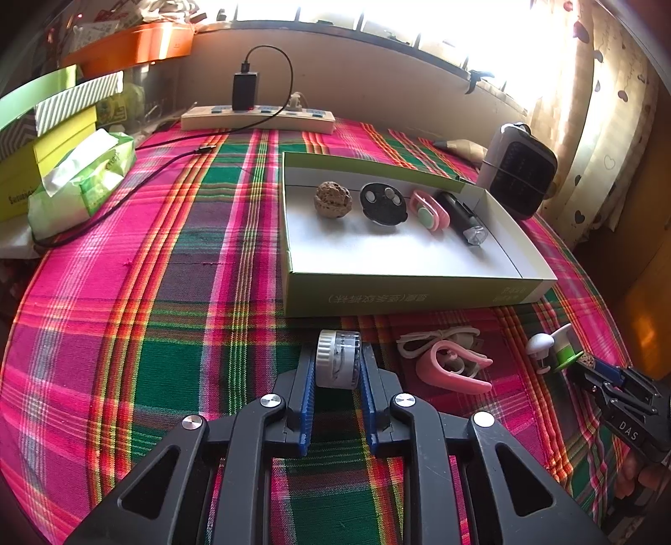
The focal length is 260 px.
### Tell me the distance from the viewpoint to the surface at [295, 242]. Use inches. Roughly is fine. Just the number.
7

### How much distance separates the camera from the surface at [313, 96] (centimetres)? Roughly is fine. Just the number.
47

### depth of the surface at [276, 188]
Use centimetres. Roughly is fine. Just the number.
22

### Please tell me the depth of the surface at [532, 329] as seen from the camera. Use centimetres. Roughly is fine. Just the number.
18

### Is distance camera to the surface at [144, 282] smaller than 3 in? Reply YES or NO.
NO

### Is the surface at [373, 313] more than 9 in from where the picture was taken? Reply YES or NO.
NO

